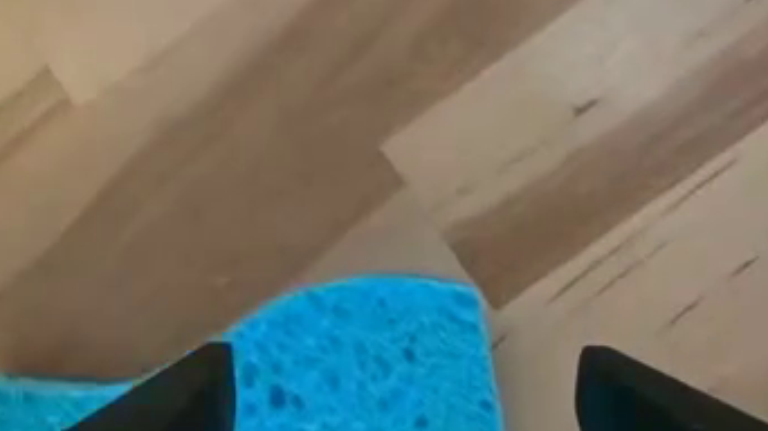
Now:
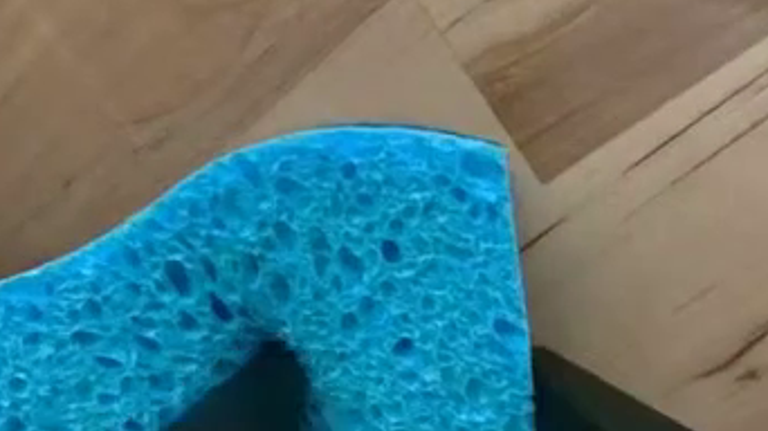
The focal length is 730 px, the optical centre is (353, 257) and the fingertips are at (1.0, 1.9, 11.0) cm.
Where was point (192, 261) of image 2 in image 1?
[264, 362]
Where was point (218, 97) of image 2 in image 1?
[276, 254]
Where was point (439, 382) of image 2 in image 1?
out of view
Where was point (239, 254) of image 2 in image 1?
[302, 357]
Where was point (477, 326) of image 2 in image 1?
[469, 405]
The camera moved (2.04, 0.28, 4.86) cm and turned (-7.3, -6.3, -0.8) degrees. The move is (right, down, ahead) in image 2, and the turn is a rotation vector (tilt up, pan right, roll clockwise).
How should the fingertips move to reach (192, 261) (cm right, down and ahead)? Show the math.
Match in image 1: (264, 362)
Lens distortion: small
Without the rotation = (264, 362) rotated by (7.3, 6.3, 0.8) degrees = (345, 267)
Shift in x = 345 − 192 = 153 px
Pixels from centre = 345 − 353 = -8 px
Depth = (focal length × move right − pixels from centre × move ahead) / shift = (730 × 2.04 − (-8) × 4.86) / 153 = (1489.2 − (-38.88)) / 153 = 1528.08 / 153 = 10.0 cm
Right of the camera = (x − centre x) × depth / focal length = (192 − 353) × 10.0 / 730 = -2.2 cm
Down from the camera = (y − centre y) × depth / focal length = (261 − 257) × 10.0 / 730 = 0.1 cm
From the fingertips = (right, down, depth) − fingertips = (-2.2, 0.1, 10.0) − (1.0, 1.9, 11.0) = (-3.2, -1.8, -1.0) cm
Between the fingers? no
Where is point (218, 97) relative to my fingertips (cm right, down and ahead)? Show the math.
Match in image 1: (276, 254)
Lens distortion: small
Without the rotation = (276, 254) rotated by (7.3, 6.3, 0.8) degrees = (357, 160)
Shift in x = 357 − 218 = 139 px
Pixels from centre = 357 − 353 = 4 px
Depth = (focal length × move right − pixels from centre × move ahead) / shift = (730 × 2.04 − 4 × 4.86) / 139 = (1489.2 − 19.44) / 139 = 1469.76 / 139 = 10.6 cm
Right of the camera = (x − centre x) × depth / focal length = (218 − 353) × 10.6 / 730 = -2.0 cm
Down from the camera = (y − centre y) × depth / focal length = (97 − 257) × 10.6 / 730 = -2.3 cm
From the fingertips = (right, down, depth) − fingertips = (-2.0, -2.3, 10.6) − (1.0, 1.9, 11.0) = (-3.0, -4.2, -0.4) cm
Between the fingers? no
